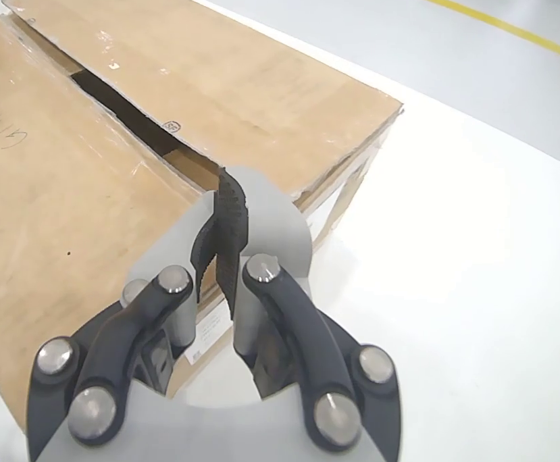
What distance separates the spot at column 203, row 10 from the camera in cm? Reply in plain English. The scene depth at the spot at column 203, row 10 is 22.8cm.
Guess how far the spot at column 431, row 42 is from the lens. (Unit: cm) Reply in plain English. Looking through the camera, the spot at column 431, row 42 is about 158.3cm away.
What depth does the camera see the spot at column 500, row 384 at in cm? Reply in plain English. Measured from the camera, the spot at column 500, row 384 is 29.6cm away.
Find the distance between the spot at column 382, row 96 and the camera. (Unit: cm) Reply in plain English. The distance from the camera to the spot at column 382, row 96 is 19.8cm.
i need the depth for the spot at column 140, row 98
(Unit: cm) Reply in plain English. Looking through the camera, the spot at column 140, row 98 is about 17.4cm away.
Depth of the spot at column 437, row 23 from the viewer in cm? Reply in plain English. The depth of the spot at column 437, row 23 is 167.0cm.
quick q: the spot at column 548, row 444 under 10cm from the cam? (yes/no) no
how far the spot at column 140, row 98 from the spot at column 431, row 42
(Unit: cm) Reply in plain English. The Euclidean distance from the spot at column 140, row 98 to the spot at column 431, row 42 measures 182.8cm.
